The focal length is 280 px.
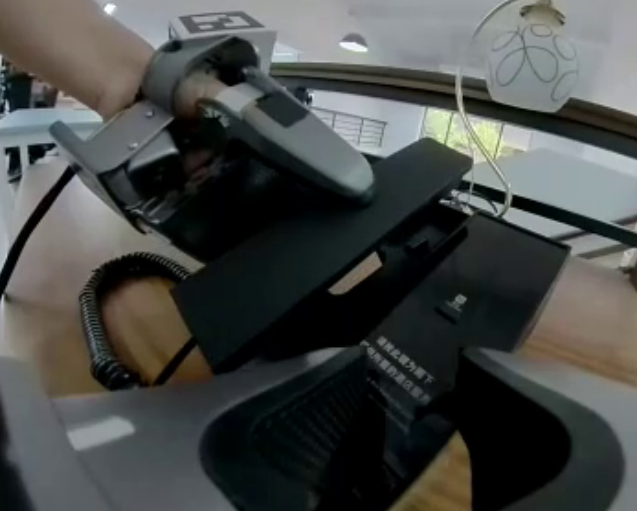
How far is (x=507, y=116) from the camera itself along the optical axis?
0.433 meters

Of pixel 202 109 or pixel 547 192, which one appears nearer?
pixel 202 109

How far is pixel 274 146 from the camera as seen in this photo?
0.138 m

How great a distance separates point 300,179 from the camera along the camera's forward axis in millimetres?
144

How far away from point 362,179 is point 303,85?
794 millimetres

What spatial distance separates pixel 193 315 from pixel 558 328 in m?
0.295

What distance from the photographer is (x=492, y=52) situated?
256mm

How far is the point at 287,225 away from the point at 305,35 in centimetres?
743.0

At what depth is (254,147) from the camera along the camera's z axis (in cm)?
14.8

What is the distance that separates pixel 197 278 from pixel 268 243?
0.038 metres

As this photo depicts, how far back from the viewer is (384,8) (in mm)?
4134

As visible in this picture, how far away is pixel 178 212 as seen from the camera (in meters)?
0.171

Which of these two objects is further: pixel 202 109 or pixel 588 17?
pixel 588 17

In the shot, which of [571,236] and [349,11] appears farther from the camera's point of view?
[349,11]

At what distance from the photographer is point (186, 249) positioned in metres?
0.176

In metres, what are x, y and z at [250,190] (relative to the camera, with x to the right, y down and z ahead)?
(-0.043, -0.039, 0.176)

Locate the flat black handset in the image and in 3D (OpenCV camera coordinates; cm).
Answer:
(318, 250), at (0.0, -0.2, 13.8)

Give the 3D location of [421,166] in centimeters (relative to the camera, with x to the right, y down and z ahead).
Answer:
(6.6, -5.9, 16.7)
